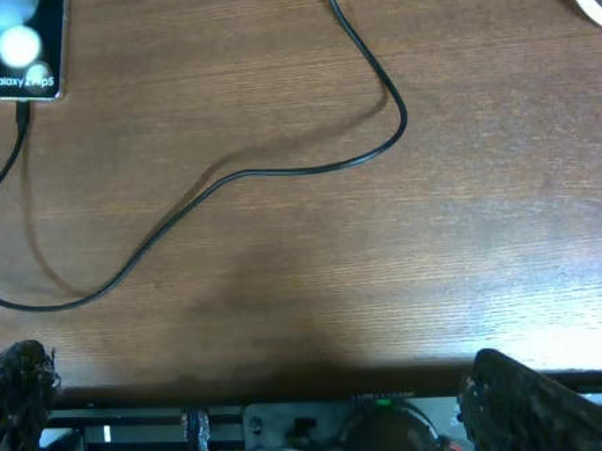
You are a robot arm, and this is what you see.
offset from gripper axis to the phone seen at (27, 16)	Left 7.8 in, up 2.5 in
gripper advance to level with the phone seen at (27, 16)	12.8 in
